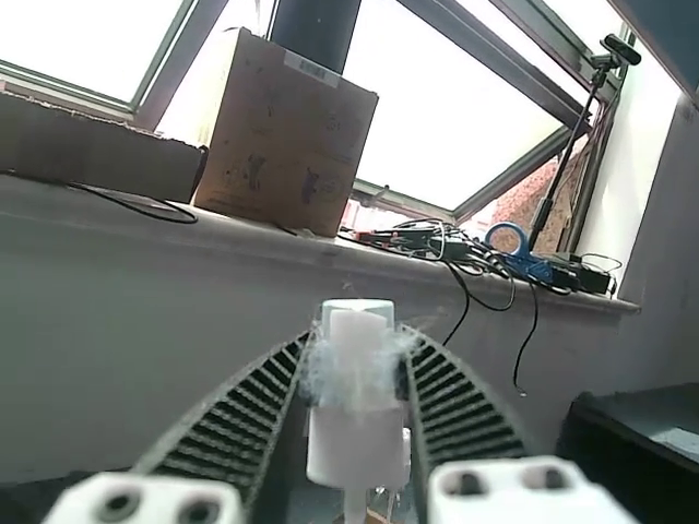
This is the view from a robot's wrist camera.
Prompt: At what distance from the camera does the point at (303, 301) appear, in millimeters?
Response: 578 millimeters

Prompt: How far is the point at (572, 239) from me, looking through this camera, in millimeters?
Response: 1730 millimeters

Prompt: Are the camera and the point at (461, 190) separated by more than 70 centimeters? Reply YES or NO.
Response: YES

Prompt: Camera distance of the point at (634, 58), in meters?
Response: 1.225 meters

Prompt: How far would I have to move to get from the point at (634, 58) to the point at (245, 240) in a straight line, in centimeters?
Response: 119.3 centimeters

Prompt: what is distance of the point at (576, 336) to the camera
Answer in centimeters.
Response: 125.0 centimeters

